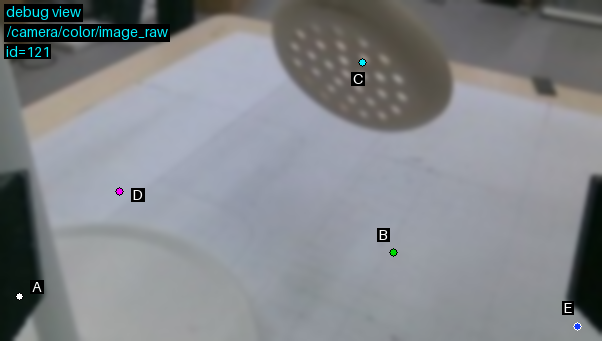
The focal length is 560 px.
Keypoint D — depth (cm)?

~41.6 centimetres

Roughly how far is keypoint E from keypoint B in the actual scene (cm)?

~11.4 centimetres

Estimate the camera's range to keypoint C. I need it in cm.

~22.9 centimetres

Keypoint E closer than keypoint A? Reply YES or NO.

NO

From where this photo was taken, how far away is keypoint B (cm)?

~38.5 centimetres

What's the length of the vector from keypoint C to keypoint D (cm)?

~25.6 centimetres

